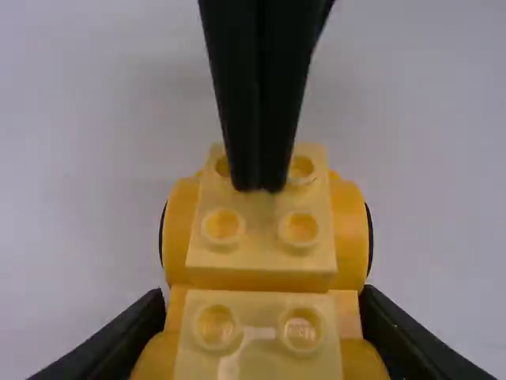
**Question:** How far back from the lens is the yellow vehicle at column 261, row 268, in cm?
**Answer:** 6.3

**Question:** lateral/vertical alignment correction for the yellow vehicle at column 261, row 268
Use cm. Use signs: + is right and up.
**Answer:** (0.0, 3.1)

